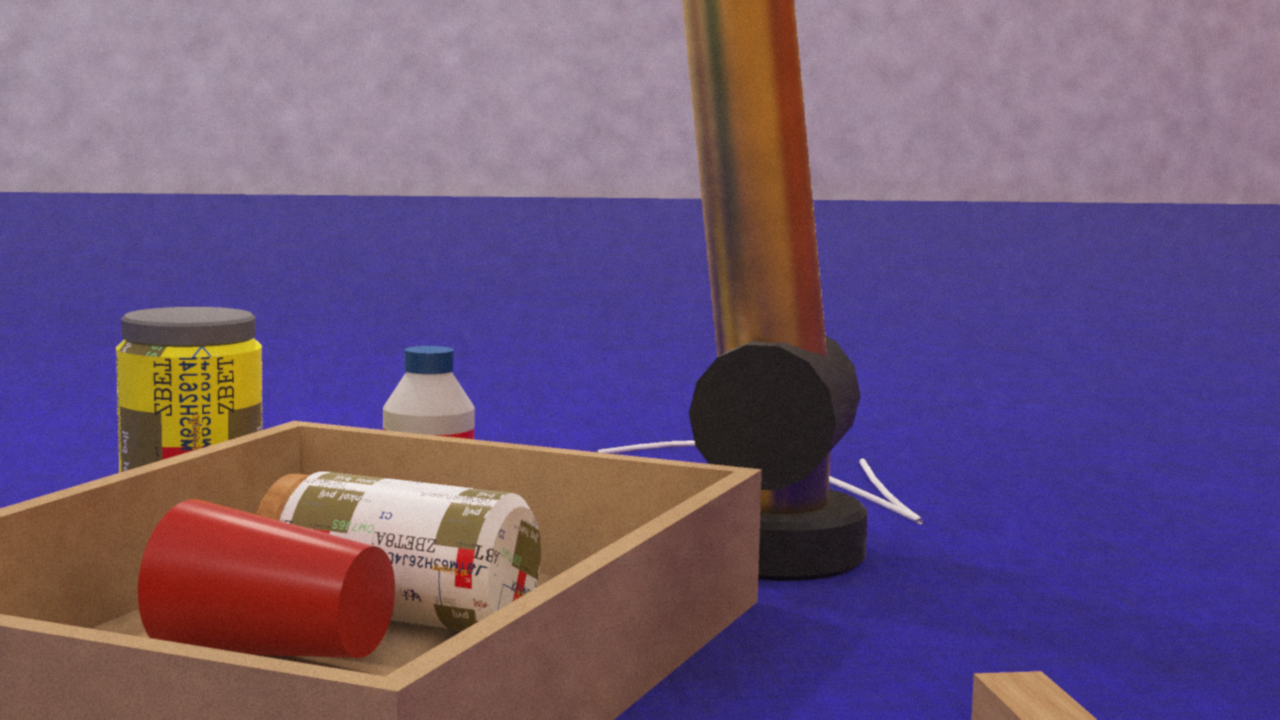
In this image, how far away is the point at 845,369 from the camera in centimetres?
107.6

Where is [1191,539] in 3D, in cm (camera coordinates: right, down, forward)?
(35.6, 11.6, 115.1)

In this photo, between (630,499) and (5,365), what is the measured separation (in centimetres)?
95.6

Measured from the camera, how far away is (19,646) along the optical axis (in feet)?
2.207

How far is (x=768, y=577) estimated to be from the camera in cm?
103.1

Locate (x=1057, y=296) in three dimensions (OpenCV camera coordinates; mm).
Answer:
(588, -89, 2511)

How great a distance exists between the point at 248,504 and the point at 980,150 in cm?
382.2

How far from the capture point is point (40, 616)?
2.857 feet

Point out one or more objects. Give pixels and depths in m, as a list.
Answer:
- cup [262,585]: 0.822 m

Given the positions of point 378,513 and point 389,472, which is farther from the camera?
point 389,472

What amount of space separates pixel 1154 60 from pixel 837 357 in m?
3.888

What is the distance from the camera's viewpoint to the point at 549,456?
101.4cm

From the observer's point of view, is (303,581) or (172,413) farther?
(172,413)

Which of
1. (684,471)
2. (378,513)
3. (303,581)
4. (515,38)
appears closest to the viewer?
(303,581)

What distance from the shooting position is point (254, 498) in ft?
3.397

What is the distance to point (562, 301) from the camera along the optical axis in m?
2.332

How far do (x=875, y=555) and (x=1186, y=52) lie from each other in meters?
3.937

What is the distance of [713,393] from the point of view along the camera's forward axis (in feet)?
3.386
